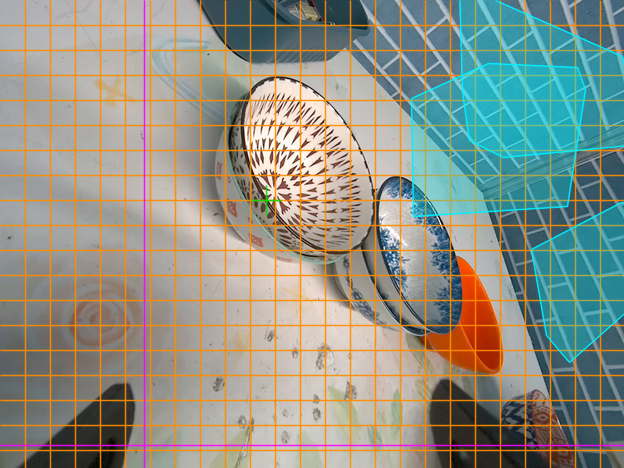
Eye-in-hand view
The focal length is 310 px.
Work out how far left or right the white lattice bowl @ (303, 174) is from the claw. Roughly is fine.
Right by 0.02 meters

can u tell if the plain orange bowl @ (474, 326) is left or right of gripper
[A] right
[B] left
A

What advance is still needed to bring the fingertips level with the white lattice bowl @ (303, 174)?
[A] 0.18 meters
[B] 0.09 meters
A

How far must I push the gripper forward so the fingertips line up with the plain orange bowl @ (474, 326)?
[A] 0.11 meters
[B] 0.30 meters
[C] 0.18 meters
C

